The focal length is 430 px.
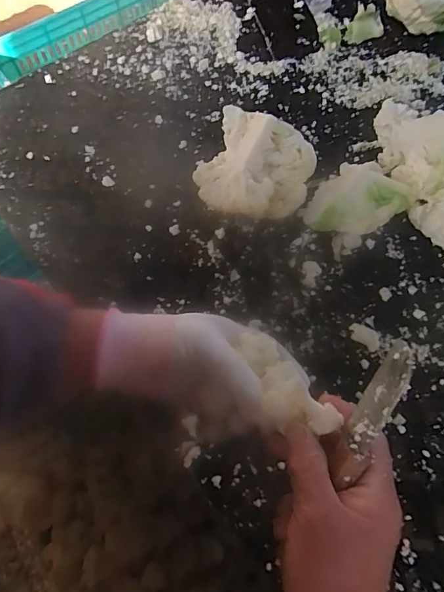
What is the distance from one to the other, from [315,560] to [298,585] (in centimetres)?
1.5

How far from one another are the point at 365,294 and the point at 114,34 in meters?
0.544

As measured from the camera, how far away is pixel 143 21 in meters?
0.642

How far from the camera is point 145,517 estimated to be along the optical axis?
0.630 meters

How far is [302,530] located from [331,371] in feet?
0.577

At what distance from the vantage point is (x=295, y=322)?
0.424m

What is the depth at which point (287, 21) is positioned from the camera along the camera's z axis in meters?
0.609

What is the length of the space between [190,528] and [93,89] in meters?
0.637

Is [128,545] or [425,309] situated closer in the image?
[425,309]

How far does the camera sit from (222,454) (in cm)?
38.6

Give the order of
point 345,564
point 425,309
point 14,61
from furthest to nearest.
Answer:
point 14,61 → point 425,309 → point 345,564

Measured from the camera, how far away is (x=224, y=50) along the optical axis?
0.594 meters

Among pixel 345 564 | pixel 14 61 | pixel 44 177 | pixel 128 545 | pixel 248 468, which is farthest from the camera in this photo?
pixel 14 61

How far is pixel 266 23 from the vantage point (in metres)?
0.612

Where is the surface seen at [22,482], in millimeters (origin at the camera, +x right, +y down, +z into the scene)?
(-294, 272, 659)

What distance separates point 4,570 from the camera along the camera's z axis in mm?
552

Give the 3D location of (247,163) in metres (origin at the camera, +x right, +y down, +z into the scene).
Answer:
(0.025, -0.134, 0.424)

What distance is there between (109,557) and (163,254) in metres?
0.440

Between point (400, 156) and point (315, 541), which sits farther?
point (400, 156)

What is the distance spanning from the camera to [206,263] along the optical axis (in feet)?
1.496

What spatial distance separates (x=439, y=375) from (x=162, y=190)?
1.134 ft

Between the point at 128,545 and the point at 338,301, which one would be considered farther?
the point at 128,545

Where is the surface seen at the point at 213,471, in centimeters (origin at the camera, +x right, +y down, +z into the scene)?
(-0.7, 14.9, 38.3)
